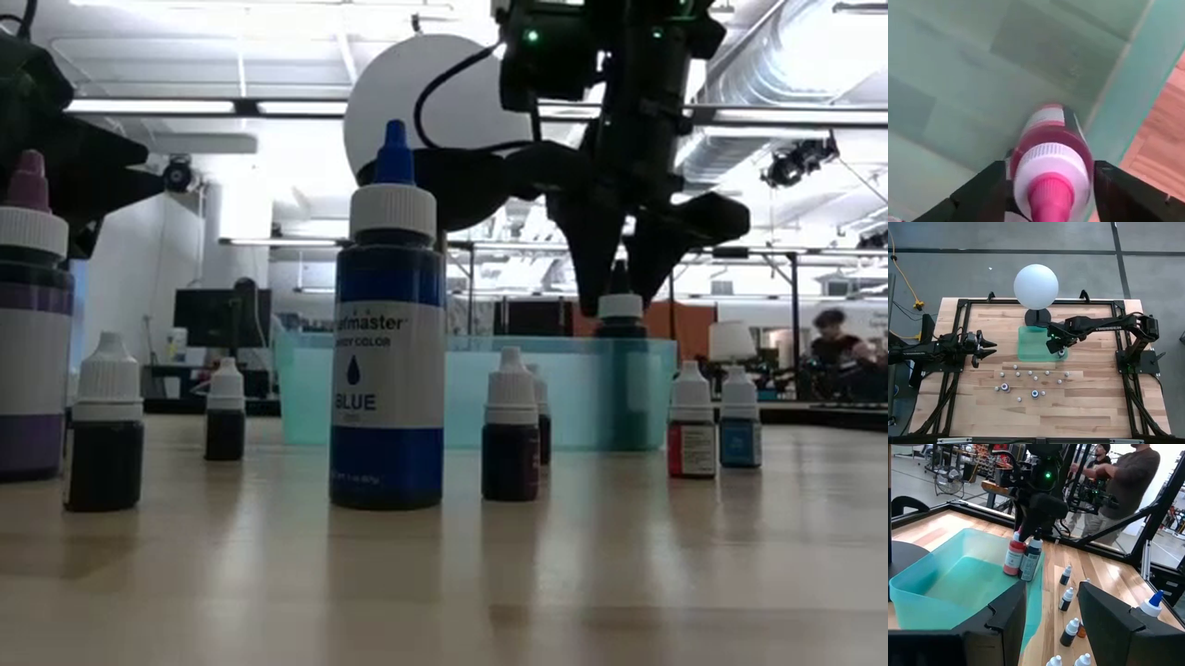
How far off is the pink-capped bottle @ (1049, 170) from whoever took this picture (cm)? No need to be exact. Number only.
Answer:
10
